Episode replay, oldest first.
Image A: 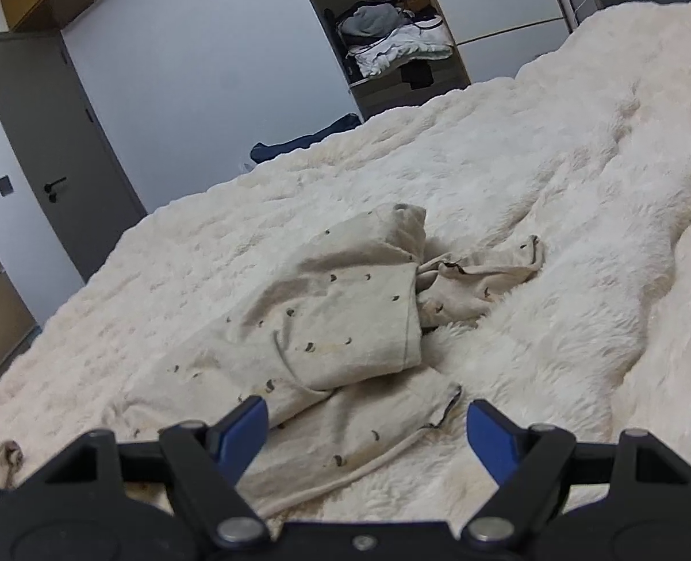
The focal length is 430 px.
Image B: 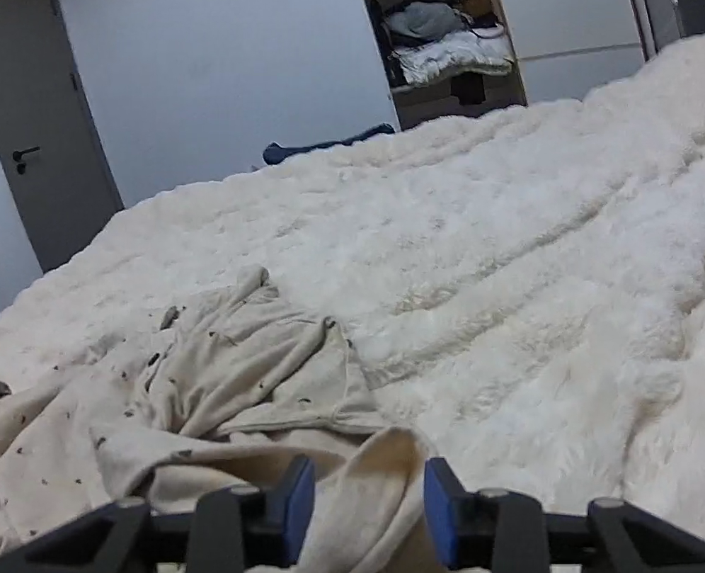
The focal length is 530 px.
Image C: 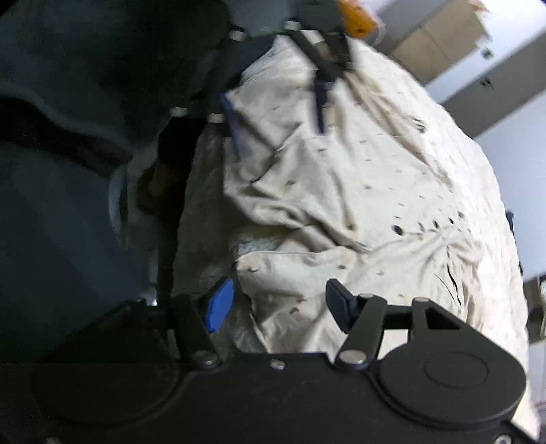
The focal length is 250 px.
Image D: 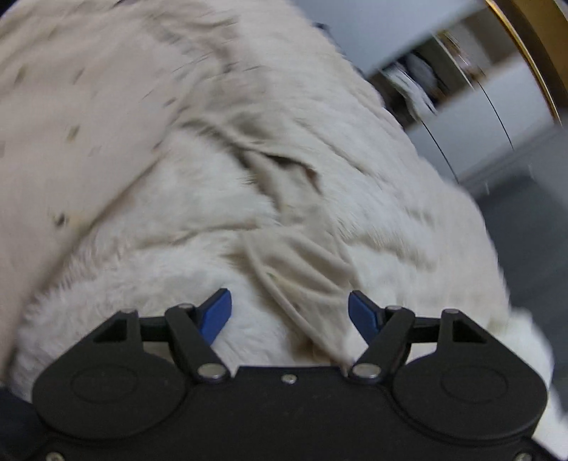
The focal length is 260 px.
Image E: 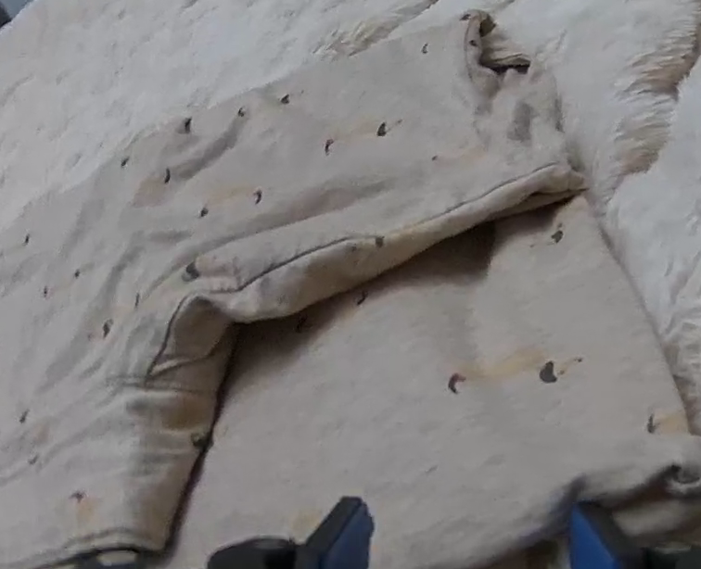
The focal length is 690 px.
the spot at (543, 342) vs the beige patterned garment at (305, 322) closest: The spot at (543, 342)
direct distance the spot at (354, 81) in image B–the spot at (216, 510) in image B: 2.51 metres
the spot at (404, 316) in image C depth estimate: 0.08 metres
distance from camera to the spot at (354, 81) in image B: 2.38 metres
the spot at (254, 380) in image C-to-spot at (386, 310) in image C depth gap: 0.03 metres
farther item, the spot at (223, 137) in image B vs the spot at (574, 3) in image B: The spot at (223, 137) in image B
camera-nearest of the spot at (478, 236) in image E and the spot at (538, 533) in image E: The spot at (538, 533) in image E
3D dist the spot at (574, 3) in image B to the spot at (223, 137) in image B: 1.80 metres
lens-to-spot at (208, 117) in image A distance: 2.45 metres
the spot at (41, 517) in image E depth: 0.24 metres
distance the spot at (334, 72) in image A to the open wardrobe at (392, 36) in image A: 0.38 metres
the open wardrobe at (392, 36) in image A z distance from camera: 2.06 metres
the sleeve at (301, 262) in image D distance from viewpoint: 0.18 metres
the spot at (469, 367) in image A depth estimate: 0.28 metres
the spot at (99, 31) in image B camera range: 2.47 metres
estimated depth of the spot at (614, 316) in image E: 0.19 metres
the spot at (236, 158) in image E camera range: 0.34 metres
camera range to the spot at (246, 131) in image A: 2.47 metres
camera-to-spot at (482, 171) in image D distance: 1.71 metres
